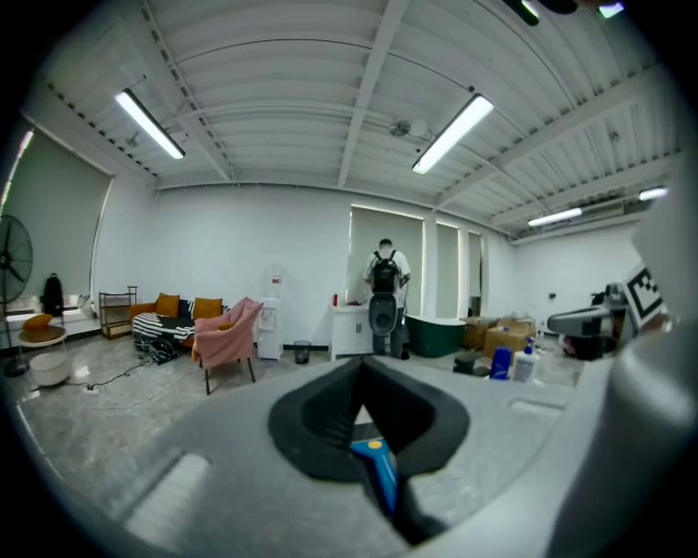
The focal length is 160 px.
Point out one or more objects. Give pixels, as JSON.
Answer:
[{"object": "blue handle", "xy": [376, 468]}]

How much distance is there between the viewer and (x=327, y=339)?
2486 millimetres

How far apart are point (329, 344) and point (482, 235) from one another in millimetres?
4285

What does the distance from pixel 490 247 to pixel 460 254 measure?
102.0 cm

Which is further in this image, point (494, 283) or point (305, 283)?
point (494, 283)

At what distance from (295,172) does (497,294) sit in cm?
513.4

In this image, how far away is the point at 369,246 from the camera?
281.7 centimetres

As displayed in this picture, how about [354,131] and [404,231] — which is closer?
[354,131]

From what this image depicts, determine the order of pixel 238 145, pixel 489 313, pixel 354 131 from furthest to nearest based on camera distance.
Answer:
pixel 489 313
pixel 238 145
pixel 354 131

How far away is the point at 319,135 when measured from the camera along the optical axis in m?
1.580

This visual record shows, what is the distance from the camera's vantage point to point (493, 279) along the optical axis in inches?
132.82

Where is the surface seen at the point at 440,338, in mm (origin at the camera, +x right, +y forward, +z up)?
(1258, 2276, -946)

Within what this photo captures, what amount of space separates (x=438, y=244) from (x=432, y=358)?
219.6 centimetres

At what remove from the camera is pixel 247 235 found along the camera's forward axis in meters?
2.240

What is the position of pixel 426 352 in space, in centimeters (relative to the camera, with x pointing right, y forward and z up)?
(107.3, 230.8, -117.9)

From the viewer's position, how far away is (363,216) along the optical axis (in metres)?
2.823

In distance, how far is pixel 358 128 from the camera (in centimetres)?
132.0

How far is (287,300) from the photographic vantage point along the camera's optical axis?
93.01 inches
